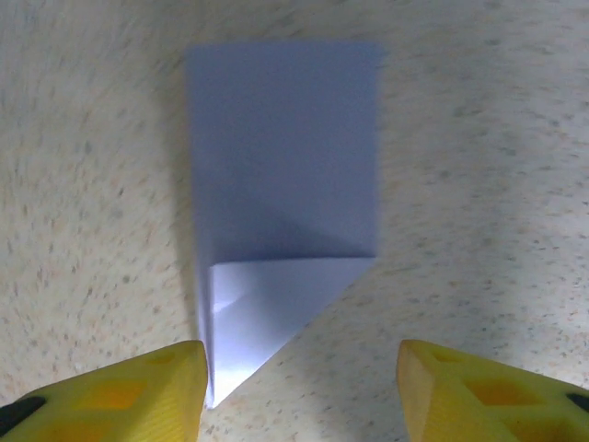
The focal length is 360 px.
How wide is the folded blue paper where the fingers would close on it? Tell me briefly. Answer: 9.7 cm wide.
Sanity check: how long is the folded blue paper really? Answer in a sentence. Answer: I'd say 15.4 cm.
